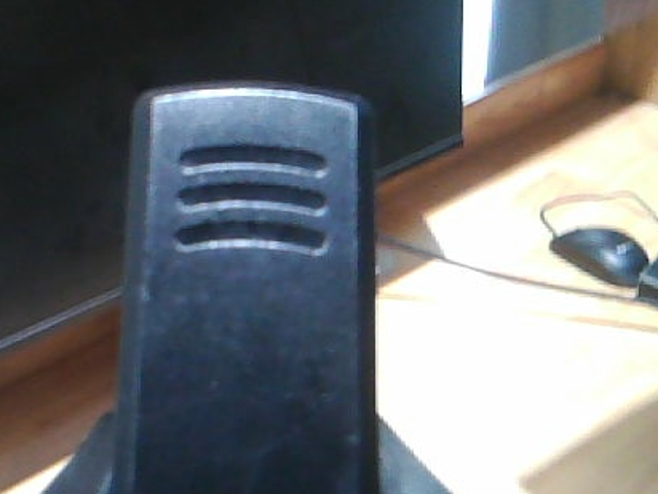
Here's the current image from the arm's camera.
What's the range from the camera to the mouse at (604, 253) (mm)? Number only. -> 797
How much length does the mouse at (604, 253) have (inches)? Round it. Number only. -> 3
